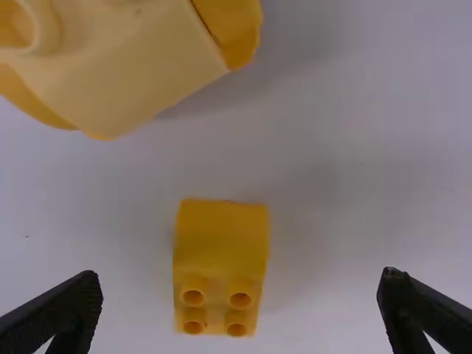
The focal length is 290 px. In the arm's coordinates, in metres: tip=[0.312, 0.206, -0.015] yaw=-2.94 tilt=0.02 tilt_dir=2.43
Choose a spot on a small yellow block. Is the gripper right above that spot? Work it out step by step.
Small yellow block: at (220, 258)
Where the gripper would land: (238, 286)
Gap right in the picture ≈ -0.006 m
Gap up in the picture ≈ 0.010 m
Picture right, in the arm's axes = (cos(yaw), sin(yaw)) = (cos(-2.94), sin(-2.94)) = (-0.980, -0.200)
Picture up, in the arm's axes = (-sin(yaw), cos(yaw)) = (0.200, -0.980)
Move = gap right × picture right + gap up × picture up = -0.006 × (-0.980, -0.200) + 0.010 × (0.200, -0.980) = (0.008, -0.009) m
New position = tip + move = (0.312, 0.206) + (0.008, -0.009) = (0.320, 0.197) m
Distance to move = √(0.008² + (-0.009)²) = 0.012 m
Lined up (within 0.02 m)? 0.012 < 0.02, so yes
